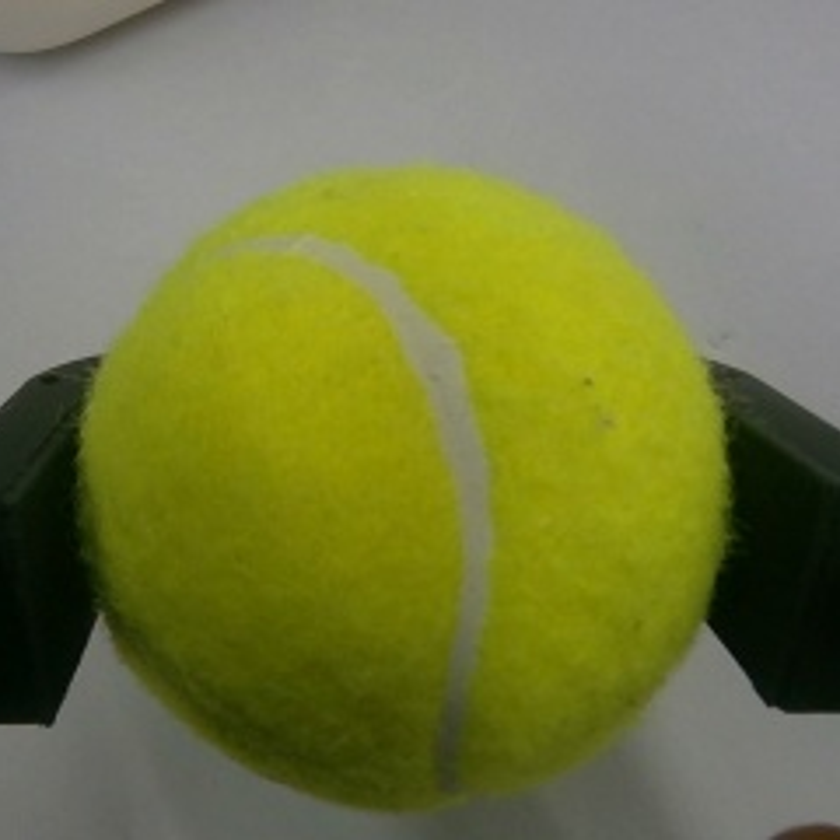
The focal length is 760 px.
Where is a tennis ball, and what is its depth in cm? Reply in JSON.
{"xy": [404, 453], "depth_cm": 6.2}
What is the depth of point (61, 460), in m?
0.081
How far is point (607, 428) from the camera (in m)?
0.064
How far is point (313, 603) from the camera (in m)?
0.063
